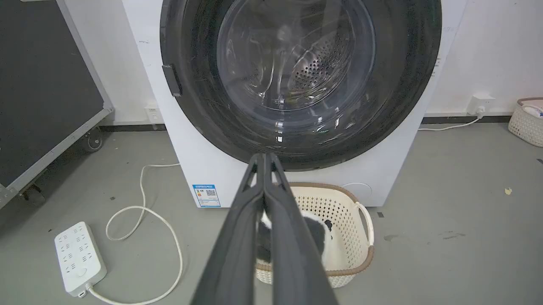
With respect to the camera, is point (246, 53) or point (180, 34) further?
point (246, 53)

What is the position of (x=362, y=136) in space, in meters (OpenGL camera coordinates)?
(0.199, 0.023, -0.440)

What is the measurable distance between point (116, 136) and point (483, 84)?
1926mm

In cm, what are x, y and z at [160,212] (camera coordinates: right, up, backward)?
(-37.9, -22.8, -71.9)

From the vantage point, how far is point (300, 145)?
1.560ft

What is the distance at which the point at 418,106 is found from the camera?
444 millimetres

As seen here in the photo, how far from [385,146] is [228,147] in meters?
0.384

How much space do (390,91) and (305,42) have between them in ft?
0.634

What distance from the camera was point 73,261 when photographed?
56.2cm

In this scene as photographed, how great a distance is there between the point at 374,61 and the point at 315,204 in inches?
15.87

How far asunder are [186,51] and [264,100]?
0.194 meters

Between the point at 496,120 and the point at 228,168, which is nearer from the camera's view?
the point at 228,168

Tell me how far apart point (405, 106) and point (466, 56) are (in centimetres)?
82.6

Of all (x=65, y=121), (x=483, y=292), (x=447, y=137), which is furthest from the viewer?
(x=447, y=137)

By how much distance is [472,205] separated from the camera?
2.190 ft

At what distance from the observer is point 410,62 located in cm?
35.5

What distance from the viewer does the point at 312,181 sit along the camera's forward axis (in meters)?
0.593

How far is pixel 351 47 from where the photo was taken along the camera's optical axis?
1.365 feet

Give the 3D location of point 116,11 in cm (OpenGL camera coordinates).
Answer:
(-63.9, 57.1, -83.1)

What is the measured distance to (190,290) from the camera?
0.517 m

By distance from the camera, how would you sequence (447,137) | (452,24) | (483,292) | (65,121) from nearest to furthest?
(452,24)
(483,292)
(65,121)
(447,137)

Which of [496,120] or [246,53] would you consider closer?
[246,53]

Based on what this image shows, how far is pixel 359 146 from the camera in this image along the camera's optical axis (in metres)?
0.452
